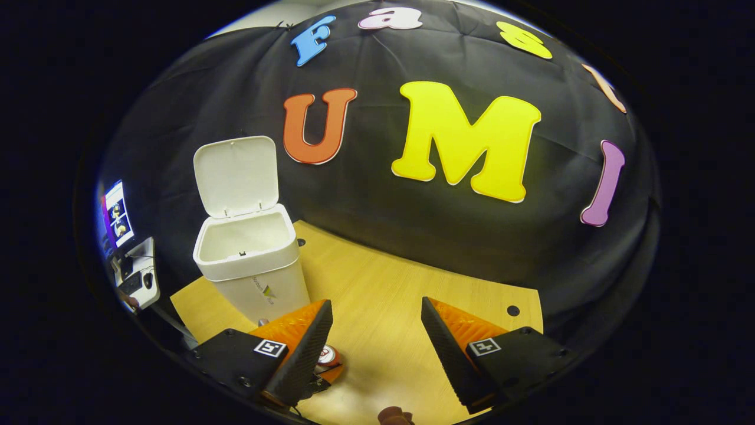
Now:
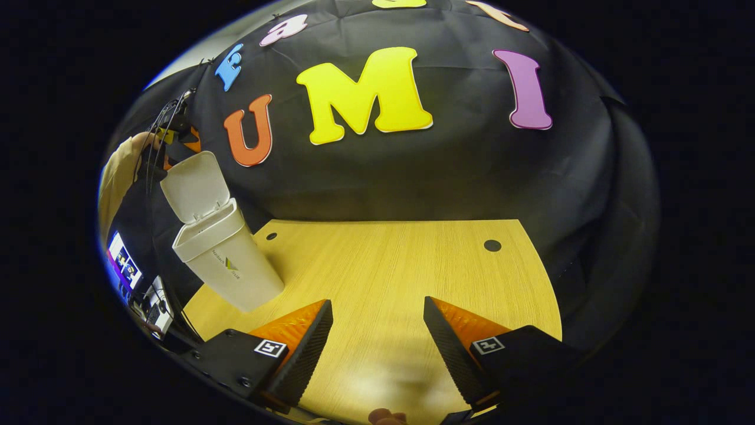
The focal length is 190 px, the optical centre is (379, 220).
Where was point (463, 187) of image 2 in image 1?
[512, 258]
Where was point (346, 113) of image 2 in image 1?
[446, 155]
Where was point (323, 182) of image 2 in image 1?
[384, 212]
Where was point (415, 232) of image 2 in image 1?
[452, 284]
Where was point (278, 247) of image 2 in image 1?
[307, 258]
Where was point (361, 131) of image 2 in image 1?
[453, 182]
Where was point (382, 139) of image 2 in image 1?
[469, 197]
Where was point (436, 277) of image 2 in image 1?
hidden
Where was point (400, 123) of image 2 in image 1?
[496, 190]
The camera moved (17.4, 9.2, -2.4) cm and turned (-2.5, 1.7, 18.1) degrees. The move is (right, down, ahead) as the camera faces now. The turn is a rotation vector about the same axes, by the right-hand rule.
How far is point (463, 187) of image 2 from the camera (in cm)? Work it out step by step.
Same point in image 1: (512, 258)
Lens distortion: too large to triangulate
Depth by eye: about 52.6 cm
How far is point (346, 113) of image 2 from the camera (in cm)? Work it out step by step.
Same point in image 1: (446, 155)
Lens distortion: too large to triangulate
Depth by eye: about 44.1 cm
